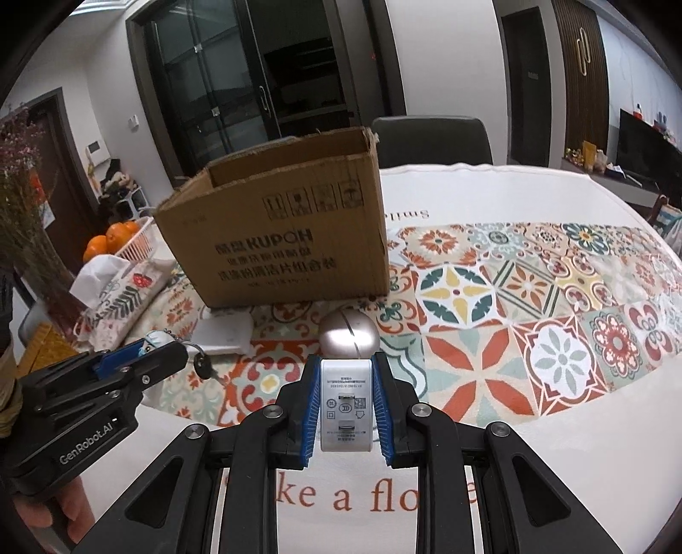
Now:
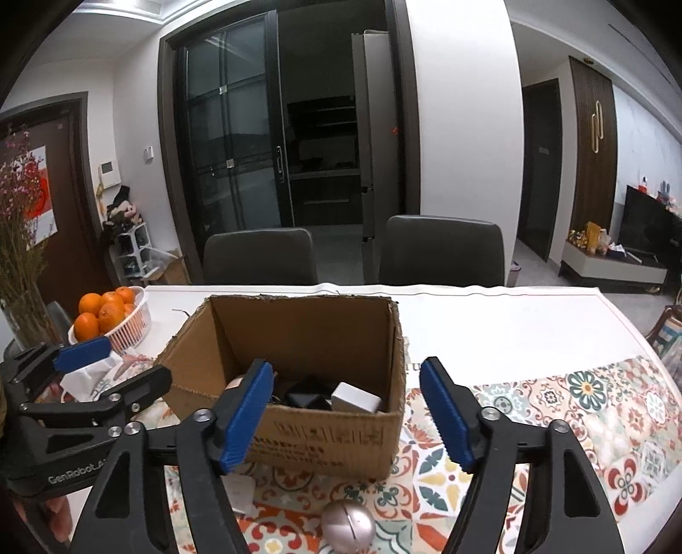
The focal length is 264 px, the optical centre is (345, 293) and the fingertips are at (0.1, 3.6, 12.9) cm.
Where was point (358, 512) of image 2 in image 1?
[357, 317]
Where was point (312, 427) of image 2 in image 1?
[295, 190]
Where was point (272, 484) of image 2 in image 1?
[270, 320]
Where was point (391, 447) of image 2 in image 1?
[374, 213]
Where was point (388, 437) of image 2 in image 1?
[367, 193]
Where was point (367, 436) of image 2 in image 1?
[347, 191]
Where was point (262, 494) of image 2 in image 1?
[260, 332]
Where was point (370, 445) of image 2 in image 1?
[352, 209]
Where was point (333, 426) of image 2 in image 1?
[313, 181]
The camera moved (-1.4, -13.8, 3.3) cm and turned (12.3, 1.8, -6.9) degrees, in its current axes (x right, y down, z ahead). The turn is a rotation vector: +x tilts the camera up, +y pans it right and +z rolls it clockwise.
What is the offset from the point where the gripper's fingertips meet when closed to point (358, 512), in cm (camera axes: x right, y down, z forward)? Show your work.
Same point in image 1: (357, 317)
Lens distortion: too large to triangulate
Depth by eye: about 18.4 cm
Right of the camera: about 1.3 cm
Down from the camera: about 20.6 cm
From the fingertips = (right, down, depth) - fingertips = (1.3, 20.6, 18.4) - (0.1, 3.6, 12.9) = (1.2, 17.0, 5.5) cm
Would the fingertips close on that exact spot? no
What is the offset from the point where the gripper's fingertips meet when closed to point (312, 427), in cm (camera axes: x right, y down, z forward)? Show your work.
Same point in image 1: (295, 190)
Lens distortion: too large to triangulate
Depth by eye: about 17.0 cm
Right of the camera: about -2.3 cm
Down from the camera: about 9.5 cm
From the fingertips = (right, down, depth) - fingertips = (-2.3, 9.5, 17.0) - (0.1, 3.6, 12.9) = (-2.4, 5.9, 4.1) cm
Would the fingertips close on that exact spot? no
